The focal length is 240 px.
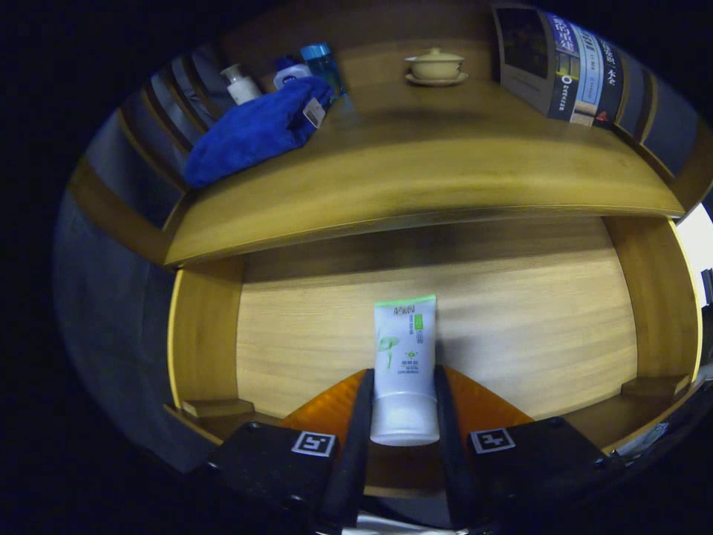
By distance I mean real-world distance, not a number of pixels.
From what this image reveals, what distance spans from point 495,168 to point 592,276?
19.8 centimetres

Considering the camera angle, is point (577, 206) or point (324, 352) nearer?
point (577, 206)

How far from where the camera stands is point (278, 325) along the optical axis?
0.921ft

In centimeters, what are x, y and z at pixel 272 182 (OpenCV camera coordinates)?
(-7.8, -8.6, 19.8)

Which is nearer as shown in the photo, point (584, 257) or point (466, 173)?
point (466, 173)

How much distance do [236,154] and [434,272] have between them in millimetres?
251

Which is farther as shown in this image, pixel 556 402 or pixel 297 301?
pixel 297 301

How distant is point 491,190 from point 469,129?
0.296 feet

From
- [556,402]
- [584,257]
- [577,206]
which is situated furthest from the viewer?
[584,257]

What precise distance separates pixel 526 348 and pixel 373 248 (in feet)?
0.681

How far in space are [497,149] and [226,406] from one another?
0.403 meters

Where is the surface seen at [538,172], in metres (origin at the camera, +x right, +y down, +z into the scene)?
(0.122, -0.080, 0.122)

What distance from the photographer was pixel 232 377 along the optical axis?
0.871 ft

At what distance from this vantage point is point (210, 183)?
0.239 m

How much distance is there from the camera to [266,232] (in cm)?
17.0

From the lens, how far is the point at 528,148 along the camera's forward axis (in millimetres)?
134

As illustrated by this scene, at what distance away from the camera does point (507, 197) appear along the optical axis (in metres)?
0.121

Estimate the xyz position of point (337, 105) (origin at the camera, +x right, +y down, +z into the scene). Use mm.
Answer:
(-40, -249, 258)

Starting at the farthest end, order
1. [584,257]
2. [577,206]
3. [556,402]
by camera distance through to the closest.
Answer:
[584,257], [556,402], [577,206]

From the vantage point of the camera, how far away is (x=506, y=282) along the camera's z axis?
0.215m

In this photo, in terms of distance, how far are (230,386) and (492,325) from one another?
331mm

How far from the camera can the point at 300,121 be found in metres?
0.201

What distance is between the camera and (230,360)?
27.1 centimetres
